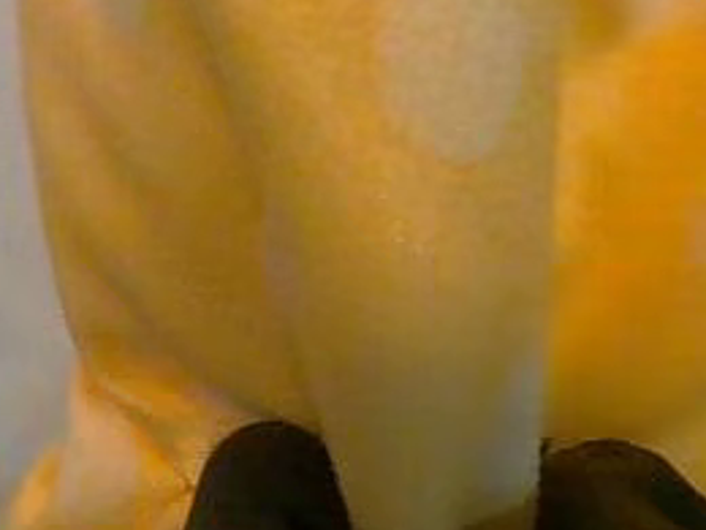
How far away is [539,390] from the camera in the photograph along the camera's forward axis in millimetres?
76

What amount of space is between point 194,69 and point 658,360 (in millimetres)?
42

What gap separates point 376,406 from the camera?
7.0 centimetres

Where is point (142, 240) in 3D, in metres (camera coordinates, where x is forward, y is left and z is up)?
(0.090, 0.017, 0.002)

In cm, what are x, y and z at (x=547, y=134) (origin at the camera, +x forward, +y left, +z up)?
(6.9, -1.2, 0.8)

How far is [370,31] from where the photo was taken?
2.46 inches

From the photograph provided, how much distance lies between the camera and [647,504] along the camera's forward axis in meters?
0.076

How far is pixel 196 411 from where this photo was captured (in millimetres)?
99

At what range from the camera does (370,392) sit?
0.228 ft

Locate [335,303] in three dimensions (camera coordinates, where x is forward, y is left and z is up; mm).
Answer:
(68, 1, -2)

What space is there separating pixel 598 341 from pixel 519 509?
0.015 m

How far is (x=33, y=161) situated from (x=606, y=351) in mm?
54

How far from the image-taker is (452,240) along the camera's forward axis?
6.5cm

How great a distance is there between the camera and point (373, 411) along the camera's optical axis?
0.229 feet

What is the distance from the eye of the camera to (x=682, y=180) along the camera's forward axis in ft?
0.270

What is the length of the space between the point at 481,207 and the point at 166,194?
29 mm

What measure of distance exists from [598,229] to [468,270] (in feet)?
0.064
